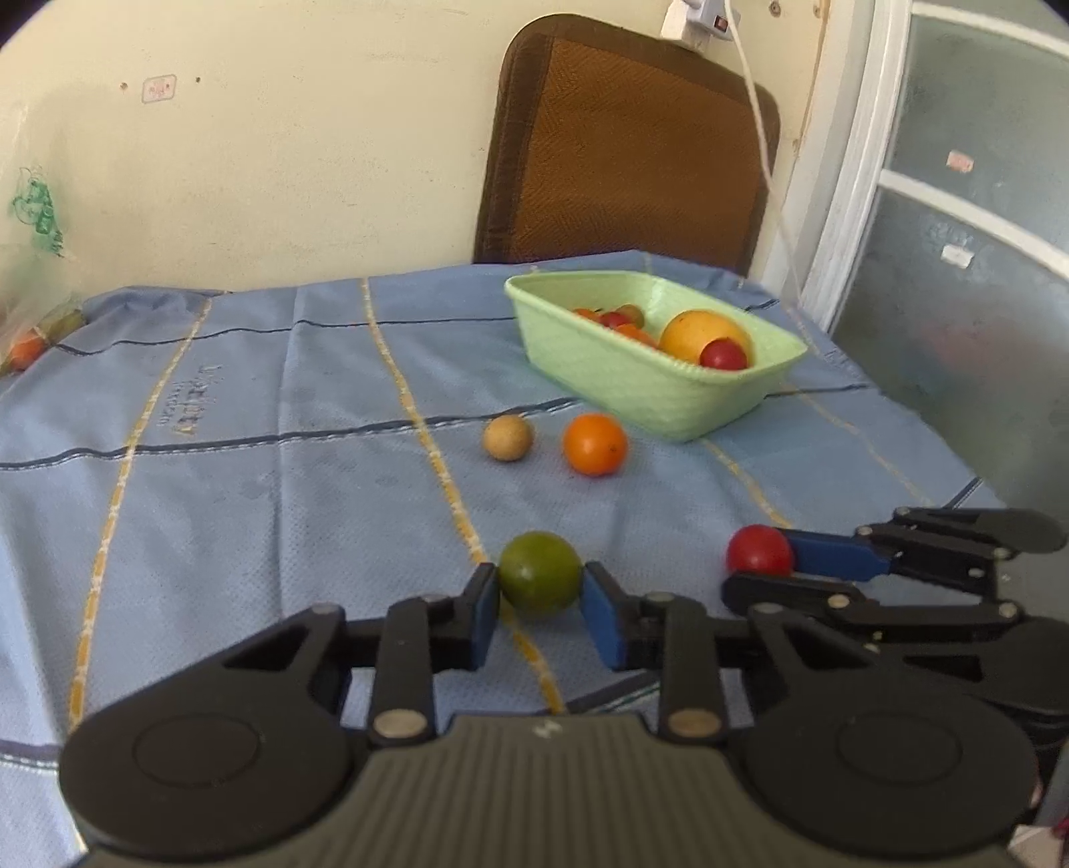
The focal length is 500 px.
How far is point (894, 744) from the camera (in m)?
0.046
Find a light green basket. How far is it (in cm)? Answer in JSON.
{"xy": [635, 380], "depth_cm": 26.0}
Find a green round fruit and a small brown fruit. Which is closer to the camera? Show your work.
Green round fruit: pixel (540, 581), depth ≈ 14.5 cm
Small brown fruit: pixel (507, 438), depth ≈ 22.6 cm
Compare the depths: 14.5 < 22.6
Answer: green round fruit
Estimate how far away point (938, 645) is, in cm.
10.3
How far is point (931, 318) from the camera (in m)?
0.445
